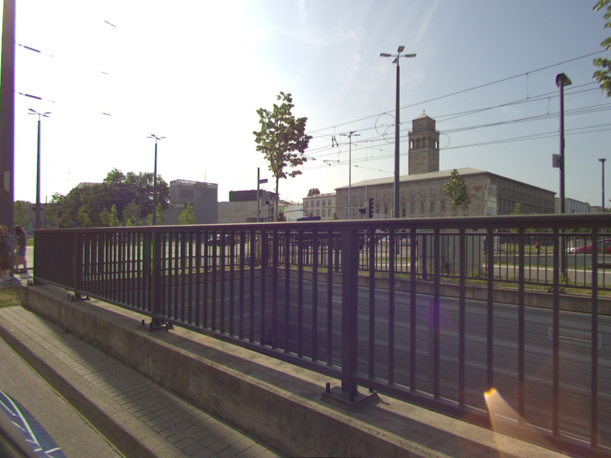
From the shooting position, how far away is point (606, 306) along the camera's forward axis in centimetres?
569

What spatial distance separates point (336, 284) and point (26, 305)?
6.18 m

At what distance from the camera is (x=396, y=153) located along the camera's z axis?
90.8 feet

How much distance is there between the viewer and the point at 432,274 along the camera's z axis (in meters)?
9.72

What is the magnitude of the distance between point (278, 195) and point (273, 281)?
11.2 feet

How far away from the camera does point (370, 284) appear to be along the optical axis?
28.8 ft

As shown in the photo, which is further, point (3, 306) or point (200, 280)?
point (200, 280)

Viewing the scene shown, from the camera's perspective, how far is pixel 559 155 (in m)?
8.35

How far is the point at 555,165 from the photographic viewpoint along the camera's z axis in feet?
27.4

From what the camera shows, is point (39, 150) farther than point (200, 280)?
Yes

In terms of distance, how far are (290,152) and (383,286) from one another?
20.0 feet

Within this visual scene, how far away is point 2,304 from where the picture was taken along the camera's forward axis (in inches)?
291

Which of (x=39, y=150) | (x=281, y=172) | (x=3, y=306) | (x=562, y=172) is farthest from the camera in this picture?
(x=39, y=150)

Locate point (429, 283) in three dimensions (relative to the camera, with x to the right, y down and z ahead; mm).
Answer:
(2541, 1094, 7702)

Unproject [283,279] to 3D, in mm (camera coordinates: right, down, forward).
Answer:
(-603, 1378, 10771)

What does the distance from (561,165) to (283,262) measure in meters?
8.63

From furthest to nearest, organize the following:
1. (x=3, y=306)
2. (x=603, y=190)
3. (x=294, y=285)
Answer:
(x=603, y=190) > (x=294, y=285) > (x=3, y=306)

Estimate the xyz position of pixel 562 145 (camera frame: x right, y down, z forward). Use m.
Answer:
(5.76, -1.83, 8.27)

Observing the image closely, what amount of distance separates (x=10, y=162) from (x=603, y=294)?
1591 centimetres

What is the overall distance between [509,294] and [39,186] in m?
49.5

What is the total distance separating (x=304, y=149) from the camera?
41.6 feet

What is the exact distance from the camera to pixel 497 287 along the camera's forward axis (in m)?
6.87

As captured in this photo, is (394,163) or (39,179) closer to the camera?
(394,163)
